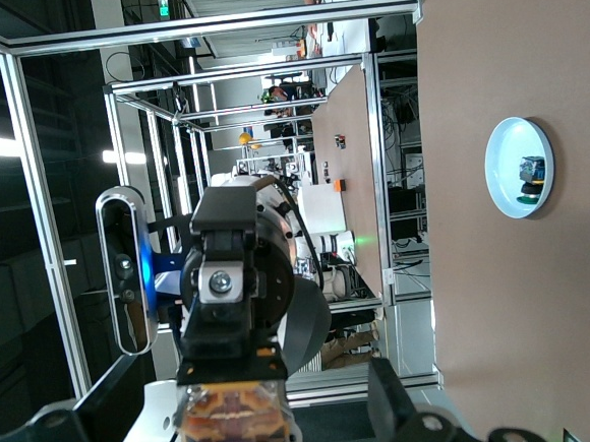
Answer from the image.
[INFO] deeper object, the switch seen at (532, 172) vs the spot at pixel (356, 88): the spot at pixel (356, 88)
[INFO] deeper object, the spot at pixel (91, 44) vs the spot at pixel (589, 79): the spot at pixel (91, 44)
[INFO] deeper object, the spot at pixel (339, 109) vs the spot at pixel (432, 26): the spot at pixel (339, 109)
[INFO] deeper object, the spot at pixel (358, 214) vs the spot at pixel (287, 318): the spot at pixel (358, 214)
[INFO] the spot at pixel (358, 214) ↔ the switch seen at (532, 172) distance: 63.2 inches
